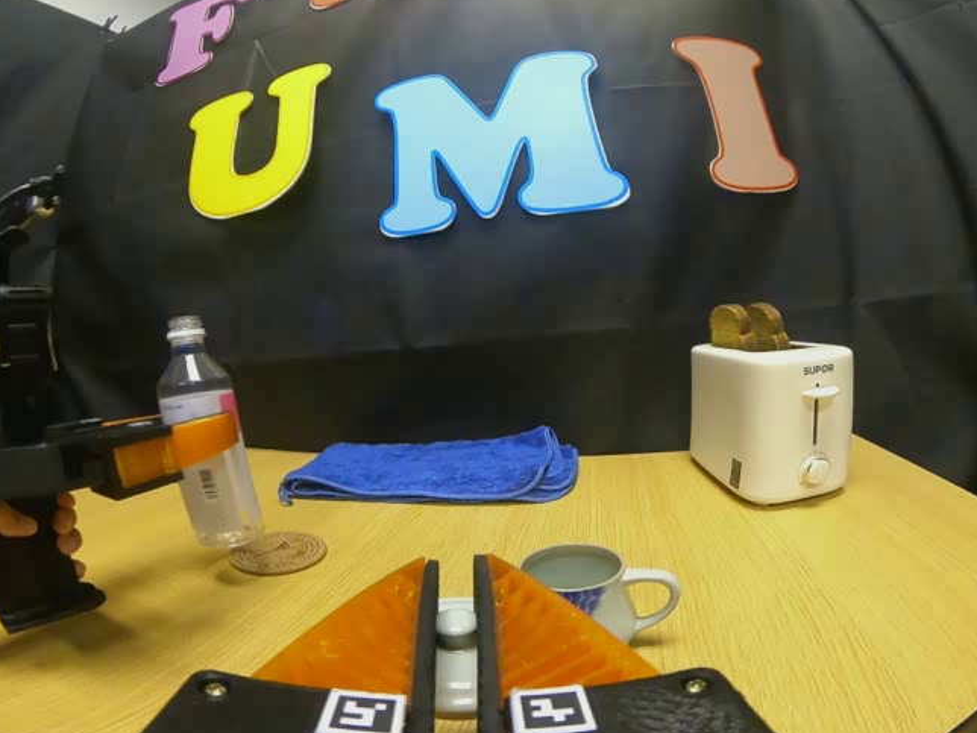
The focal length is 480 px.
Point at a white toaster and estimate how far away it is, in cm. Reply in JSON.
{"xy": [771, 421], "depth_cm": 36.7}
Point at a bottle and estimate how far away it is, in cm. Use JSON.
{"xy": [222, 503], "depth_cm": 29.1}
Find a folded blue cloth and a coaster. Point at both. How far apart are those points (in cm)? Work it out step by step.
Folded blue cloth: pixel (433, 471), depth ~ 55.8 cm
Coaster: pixel (276, 553), depth ~ 37.8 cm
Gap in the image plane ~ 14.0 cm
Depth gap = 55.8 - 37.8 = 18.0 cm
Total distance = sqrt(gap in the image plane**2 + depth gap**2) = sqrt(14.0**2 + 18.0**2) = 22.8 cm
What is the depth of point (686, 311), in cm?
58.9
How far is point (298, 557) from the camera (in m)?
0.373
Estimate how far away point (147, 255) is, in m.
0.732
